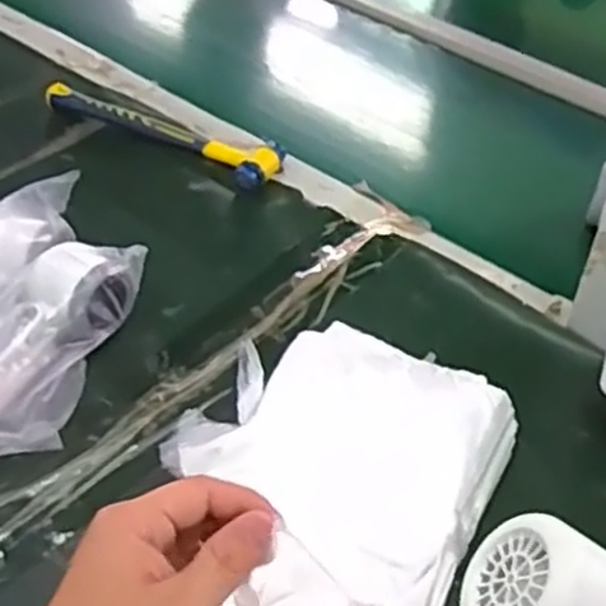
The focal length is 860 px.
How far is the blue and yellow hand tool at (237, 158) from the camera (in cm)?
80.3
